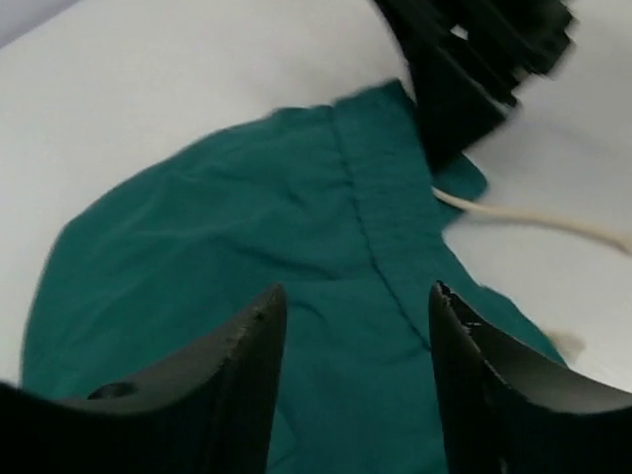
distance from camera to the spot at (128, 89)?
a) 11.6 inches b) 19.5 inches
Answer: b)
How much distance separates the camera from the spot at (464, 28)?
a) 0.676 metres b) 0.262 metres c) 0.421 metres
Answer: b)
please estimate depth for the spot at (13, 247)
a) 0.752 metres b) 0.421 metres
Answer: b)
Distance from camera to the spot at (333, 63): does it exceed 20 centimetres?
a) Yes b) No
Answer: a)
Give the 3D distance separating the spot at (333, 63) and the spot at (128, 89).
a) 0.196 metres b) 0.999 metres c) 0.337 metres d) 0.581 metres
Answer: a)
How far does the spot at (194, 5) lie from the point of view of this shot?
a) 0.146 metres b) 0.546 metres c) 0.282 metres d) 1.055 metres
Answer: b)
